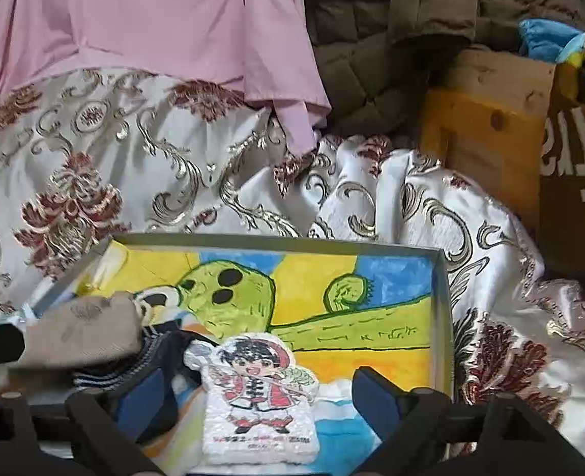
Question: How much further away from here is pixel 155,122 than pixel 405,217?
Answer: 139 mm

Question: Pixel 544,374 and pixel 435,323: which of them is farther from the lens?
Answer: pixel 435,323

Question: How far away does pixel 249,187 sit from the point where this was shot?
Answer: 461 mm

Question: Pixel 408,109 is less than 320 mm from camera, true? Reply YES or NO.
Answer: NO

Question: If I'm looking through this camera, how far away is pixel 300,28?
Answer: 560 mm

